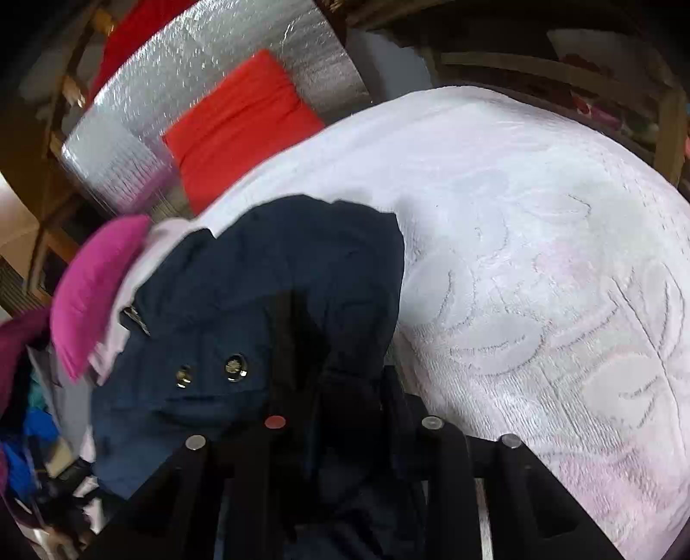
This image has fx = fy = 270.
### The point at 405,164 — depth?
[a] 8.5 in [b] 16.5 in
a

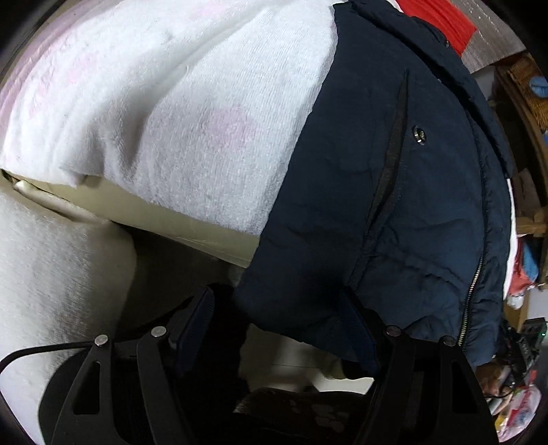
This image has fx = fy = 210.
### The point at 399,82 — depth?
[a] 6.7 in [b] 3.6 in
b

